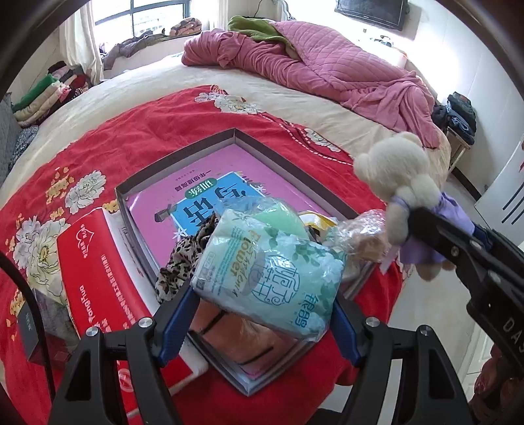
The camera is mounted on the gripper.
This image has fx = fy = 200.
the pale green tissue pack seen at 275,278, width
1: 0.049 m
2: 0.022 m
Answer: 1
What's the camera's distance to the pale green tissue pack seen at 275,278?
1: 0.056 m
2: 0.155 m
3: 0.093 m
4: 0.257 m
Answer: 3
I'd like to know which is nearer the camera: the red floral blanket seen at 175,117 or the leopard-print cloth seen at 186,254.
1: the leopard-print cloth
2: the red floral blanket
Answer: 1
